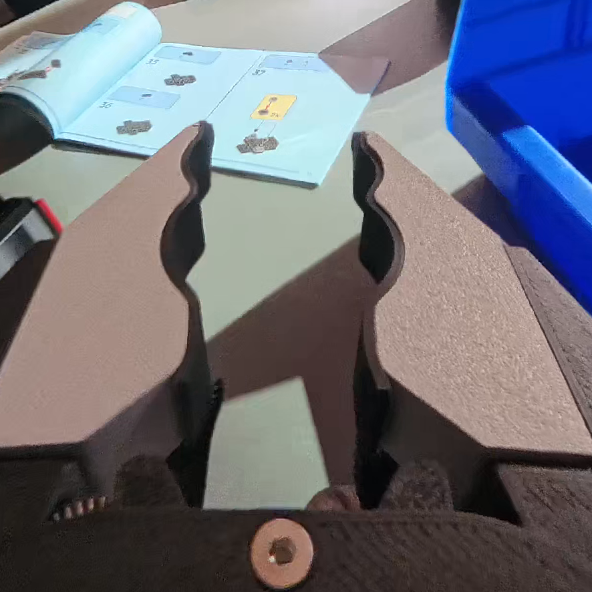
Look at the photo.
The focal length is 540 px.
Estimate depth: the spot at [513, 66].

221 mm

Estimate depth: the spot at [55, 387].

72 mm

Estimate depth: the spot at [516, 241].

235 mm

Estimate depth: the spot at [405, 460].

79 mm

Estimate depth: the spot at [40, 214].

233 mm

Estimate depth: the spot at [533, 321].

84 mm

